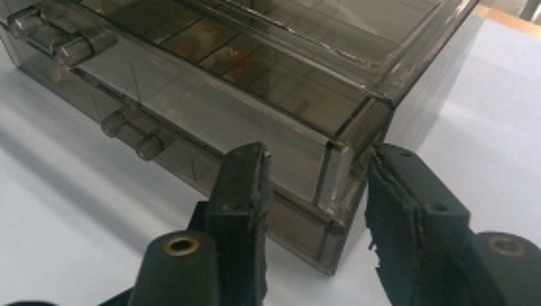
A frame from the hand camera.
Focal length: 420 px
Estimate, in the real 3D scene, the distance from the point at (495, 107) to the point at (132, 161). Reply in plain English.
Just about 22.2 cm.
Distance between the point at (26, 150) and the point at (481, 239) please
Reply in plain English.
I'd say 23.2 cm.
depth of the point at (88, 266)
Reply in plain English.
18.8 cm from the camera.
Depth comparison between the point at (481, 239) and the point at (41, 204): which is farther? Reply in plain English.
The point at (41, 204).
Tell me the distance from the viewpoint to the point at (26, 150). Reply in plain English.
Somewhere near 22.9 cm.
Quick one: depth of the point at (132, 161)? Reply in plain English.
It's roughly 22.6 cm from the lens.
